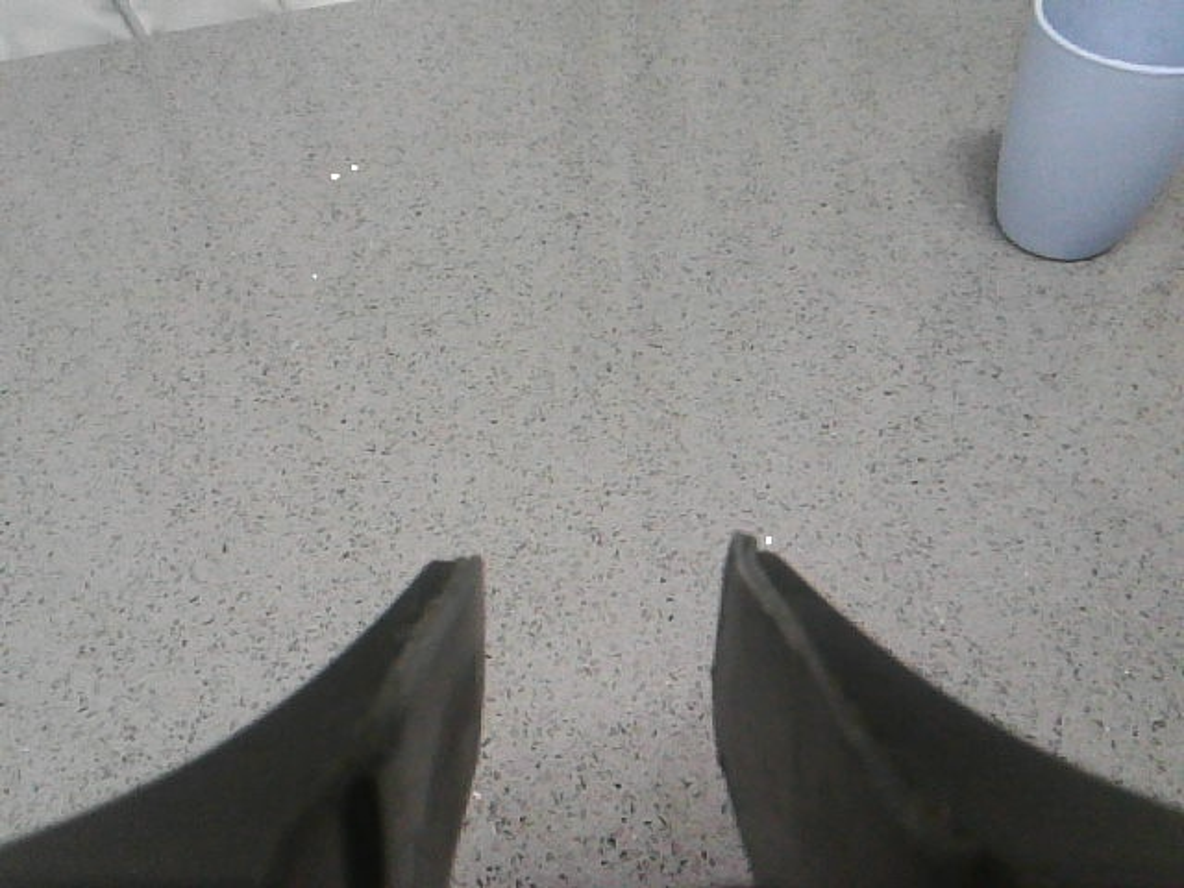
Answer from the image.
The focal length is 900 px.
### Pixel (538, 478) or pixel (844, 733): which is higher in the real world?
pixel (844, 733)

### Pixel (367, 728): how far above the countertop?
232mm

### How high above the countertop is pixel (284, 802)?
240mm

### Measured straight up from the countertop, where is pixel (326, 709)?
231mm

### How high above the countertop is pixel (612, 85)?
0mm

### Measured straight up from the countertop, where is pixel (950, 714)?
228mm

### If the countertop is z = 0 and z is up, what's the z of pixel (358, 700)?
229mm

